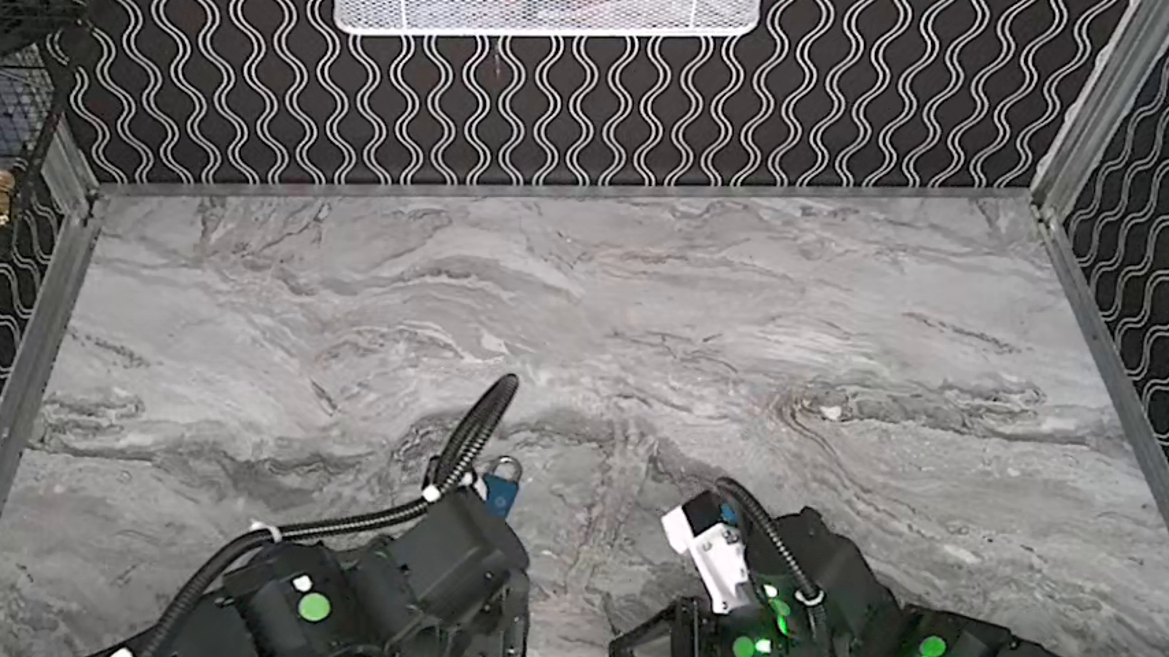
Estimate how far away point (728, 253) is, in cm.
116.7
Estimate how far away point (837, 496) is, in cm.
97.7
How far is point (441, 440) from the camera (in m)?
1.02
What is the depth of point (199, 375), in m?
1.06
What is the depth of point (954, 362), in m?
1.08
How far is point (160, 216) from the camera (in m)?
1.21
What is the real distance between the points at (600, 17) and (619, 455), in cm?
41.7
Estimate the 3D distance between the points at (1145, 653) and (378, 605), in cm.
71.0
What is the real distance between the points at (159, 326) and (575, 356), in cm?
45.2
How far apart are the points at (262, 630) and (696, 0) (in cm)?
64.9
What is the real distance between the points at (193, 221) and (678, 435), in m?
0.61
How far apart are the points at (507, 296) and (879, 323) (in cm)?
40.7
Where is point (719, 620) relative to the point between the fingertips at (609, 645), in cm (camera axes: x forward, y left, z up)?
-7.0, -7.0, 4.1
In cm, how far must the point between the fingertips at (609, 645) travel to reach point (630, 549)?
15.9
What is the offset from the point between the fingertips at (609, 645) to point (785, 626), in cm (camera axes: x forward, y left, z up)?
-12.6, -10.2, 5.5
